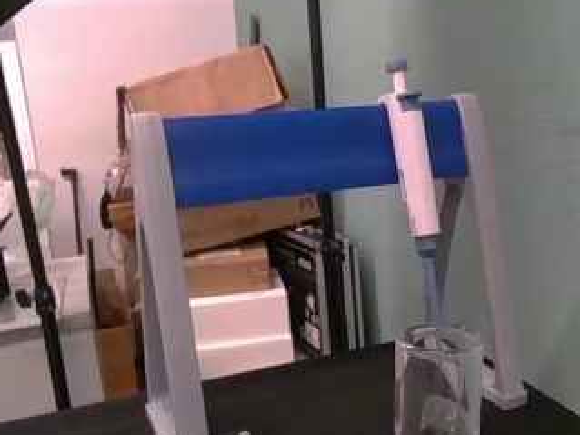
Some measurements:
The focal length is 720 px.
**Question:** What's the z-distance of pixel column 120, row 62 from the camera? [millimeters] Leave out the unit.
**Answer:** 2591

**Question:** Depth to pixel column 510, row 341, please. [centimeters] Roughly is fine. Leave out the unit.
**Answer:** 63

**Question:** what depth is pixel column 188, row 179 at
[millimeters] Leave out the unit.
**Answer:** 542

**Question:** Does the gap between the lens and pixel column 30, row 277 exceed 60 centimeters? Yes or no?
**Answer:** yes

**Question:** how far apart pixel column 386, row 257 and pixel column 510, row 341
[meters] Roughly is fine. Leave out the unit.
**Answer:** 1.02

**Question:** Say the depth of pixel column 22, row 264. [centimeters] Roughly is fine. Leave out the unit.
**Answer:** 135

